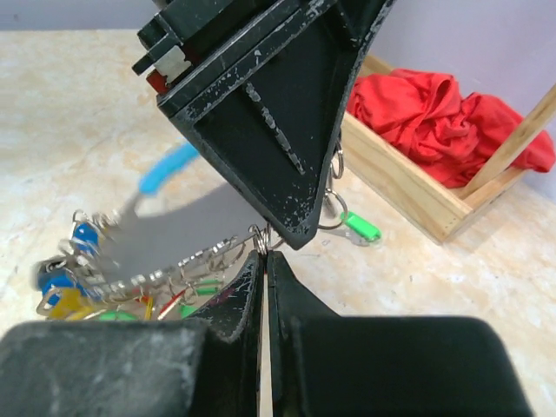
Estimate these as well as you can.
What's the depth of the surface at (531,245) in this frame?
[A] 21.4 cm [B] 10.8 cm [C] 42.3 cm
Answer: C
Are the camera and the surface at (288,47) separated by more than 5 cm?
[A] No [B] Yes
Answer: B
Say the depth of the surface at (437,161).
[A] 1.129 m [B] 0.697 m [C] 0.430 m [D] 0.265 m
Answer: C
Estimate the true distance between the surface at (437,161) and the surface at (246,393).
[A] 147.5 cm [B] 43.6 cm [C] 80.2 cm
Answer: B
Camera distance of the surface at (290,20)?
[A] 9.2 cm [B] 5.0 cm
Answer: A
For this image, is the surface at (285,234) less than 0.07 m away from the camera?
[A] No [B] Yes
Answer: A
